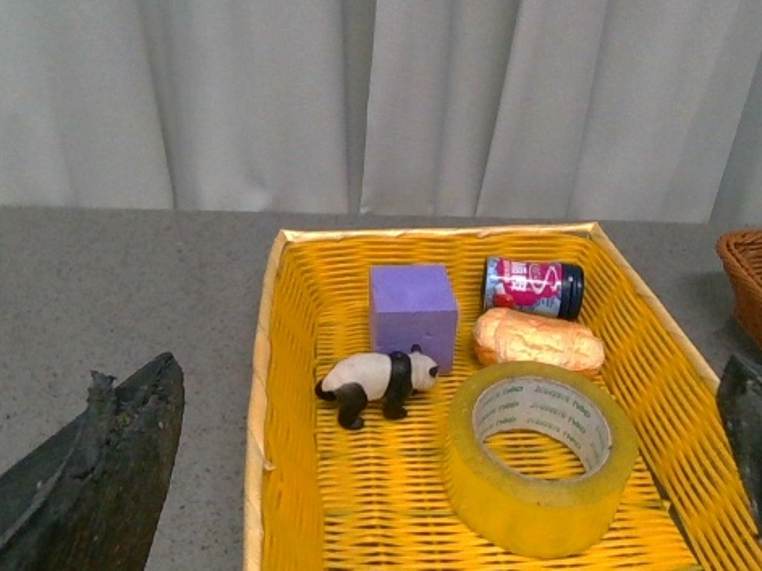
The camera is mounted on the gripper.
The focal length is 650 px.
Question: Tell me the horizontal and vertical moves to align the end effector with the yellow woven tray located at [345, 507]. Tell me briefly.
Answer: The offset is 3.4 centimeters left and 25.6 centimeters down.

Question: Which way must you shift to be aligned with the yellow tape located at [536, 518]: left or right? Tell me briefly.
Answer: Pretty sure it's right.

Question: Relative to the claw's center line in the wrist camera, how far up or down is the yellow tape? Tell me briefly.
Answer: Shift 22.8 centimeters down to line up.

